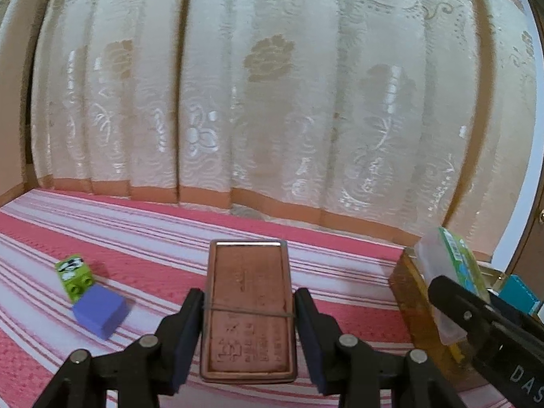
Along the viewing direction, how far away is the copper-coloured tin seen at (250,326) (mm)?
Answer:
Depth: 103 mm.
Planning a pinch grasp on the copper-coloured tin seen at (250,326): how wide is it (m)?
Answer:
Just about 0.041 m.
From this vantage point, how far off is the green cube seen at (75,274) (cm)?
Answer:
Looks like 18.1 cm.
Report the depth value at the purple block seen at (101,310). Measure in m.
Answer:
It's about 0.169 m away.
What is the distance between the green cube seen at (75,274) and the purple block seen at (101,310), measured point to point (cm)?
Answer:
It's about 4.7 cm.
